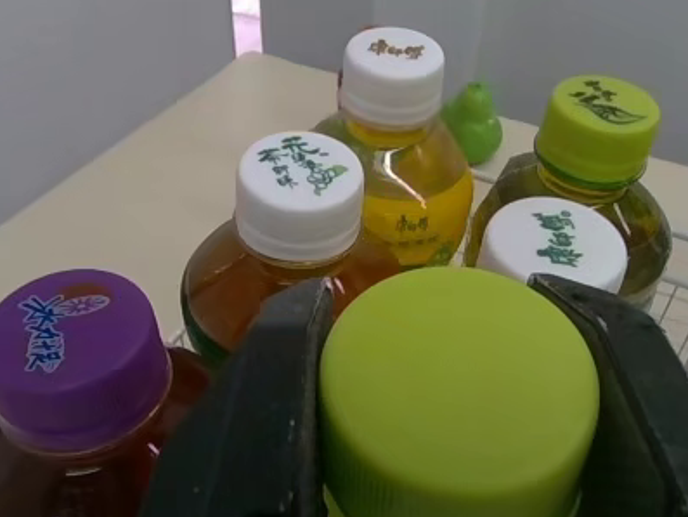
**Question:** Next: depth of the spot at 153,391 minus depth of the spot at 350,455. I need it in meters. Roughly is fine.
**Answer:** 0.06 meters.

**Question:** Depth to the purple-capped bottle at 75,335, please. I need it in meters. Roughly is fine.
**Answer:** 0.13 meters.

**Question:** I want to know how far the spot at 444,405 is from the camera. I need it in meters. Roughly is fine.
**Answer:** 0.07 meters.

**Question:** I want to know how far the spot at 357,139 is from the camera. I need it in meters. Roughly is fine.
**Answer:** 0.22 meters.

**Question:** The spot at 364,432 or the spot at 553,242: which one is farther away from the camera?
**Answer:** The spot at 553,242.

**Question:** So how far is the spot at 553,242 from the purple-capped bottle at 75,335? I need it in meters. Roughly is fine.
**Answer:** 0.10 meters.

